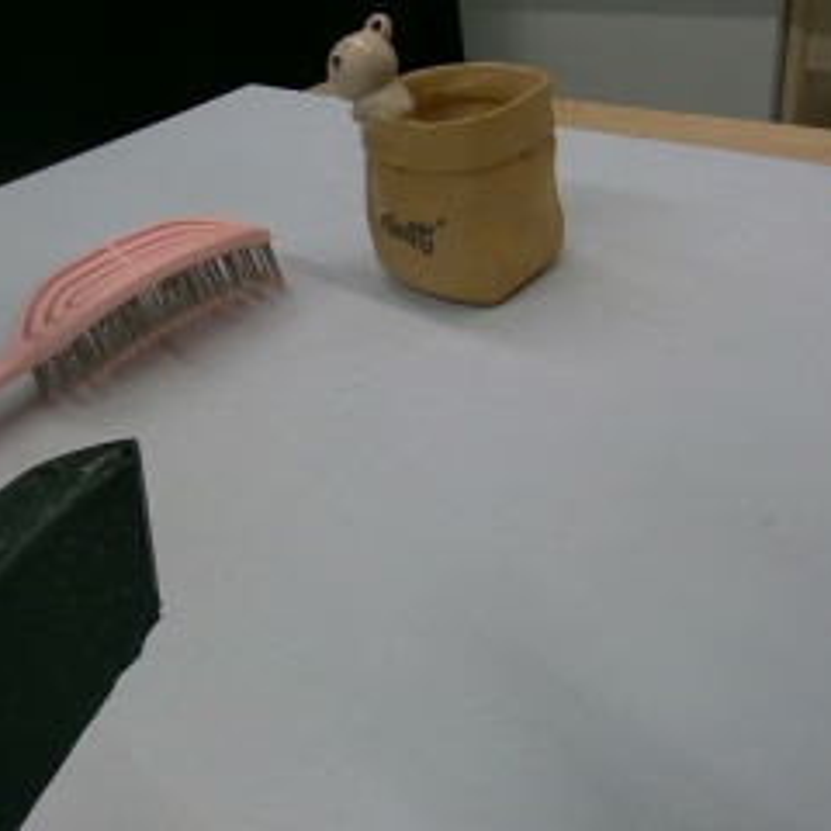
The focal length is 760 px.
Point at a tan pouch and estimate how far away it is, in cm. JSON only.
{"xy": [462, 199], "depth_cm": 28.1}
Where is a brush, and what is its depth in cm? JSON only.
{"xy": [188, 264], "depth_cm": 31.0}
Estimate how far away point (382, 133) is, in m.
0.281
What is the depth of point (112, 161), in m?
0.563
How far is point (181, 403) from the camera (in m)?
0.293
